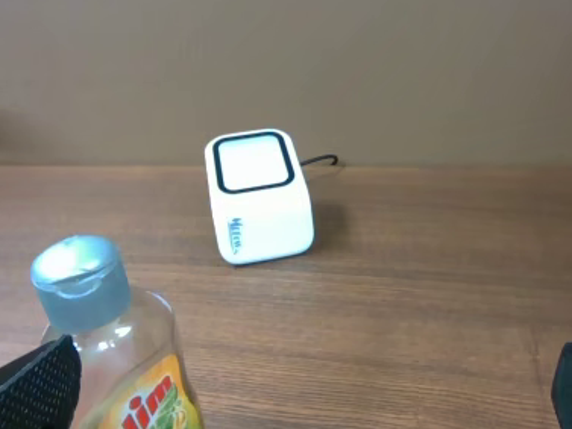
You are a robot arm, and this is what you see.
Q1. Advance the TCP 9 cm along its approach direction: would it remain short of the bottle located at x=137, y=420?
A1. no

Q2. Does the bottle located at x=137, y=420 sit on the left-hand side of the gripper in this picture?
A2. yes

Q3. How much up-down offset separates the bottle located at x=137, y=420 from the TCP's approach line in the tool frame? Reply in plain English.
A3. Estimate: 9.2 cm down.

